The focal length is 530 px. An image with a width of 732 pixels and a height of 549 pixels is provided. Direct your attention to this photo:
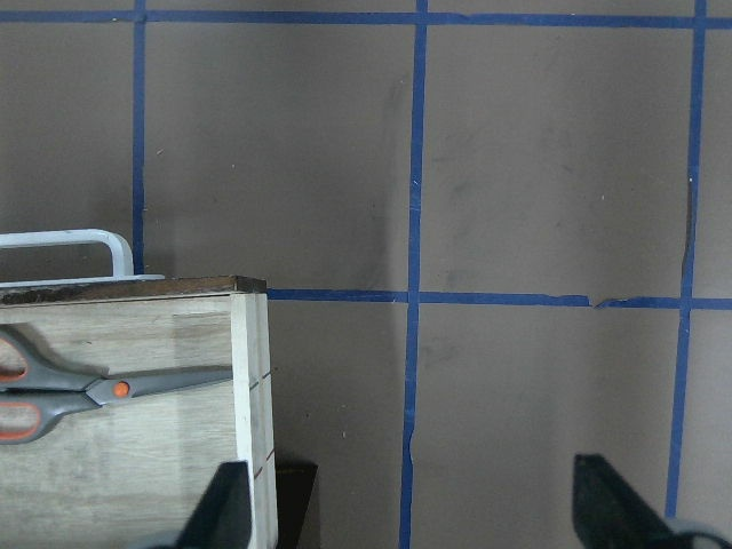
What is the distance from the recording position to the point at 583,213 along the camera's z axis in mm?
459

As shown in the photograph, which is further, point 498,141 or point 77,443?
point 498,141

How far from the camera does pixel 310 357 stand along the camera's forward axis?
1.551 feet

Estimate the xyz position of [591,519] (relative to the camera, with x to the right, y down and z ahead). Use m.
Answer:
(0.057, 0.061, 0.134)

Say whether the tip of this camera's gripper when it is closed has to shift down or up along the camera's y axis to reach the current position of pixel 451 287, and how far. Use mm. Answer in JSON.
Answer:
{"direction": "up", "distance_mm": 48}

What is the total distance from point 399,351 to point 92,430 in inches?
9.66

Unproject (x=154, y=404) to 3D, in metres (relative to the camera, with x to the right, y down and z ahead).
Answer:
(-0.142, 0.085, 0.355)

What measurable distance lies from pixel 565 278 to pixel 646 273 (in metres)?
0.070

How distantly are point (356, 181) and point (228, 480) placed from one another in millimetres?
355

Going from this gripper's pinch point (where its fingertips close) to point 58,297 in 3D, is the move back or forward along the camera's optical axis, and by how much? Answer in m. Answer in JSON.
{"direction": "forward", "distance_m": 0.131}

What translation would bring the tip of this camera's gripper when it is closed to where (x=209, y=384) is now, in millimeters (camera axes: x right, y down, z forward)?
(-117, 14, 194)

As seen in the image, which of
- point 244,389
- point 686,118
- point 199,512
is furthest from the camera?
point 686,118

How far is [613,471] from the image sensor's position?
0.133 m

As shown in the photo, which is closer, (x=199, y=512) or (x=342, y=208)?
(x=199, y=512)

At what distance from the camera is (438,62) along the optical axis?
452 mm

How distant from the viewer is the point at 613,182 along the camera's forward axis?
17.97 inches

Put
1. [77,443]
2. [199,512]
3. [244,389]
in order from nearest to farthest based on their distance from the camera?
[199,512], [244,389], [77,443]

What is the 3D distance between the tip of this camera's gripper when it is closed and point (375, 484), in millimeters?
345

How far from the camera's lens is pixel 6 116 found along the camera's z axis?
462 mm

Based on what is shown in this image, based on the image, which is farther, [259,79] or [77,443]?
[259,79]

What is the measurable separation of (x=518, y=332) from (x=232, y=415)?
25.4 centimetres

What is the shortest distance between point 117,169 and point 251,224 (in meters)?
0.126

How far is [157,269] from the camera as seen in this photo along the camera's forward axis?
1.539 feet

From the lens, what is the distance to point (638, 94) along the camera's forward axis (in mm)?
451

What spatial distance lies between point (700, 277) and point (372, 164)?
0.992 ft

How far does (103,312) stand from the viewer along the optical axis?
1.174 ft

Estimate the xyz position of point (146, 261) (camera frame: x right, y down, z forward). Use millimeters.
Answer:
(-195, -14, 469)
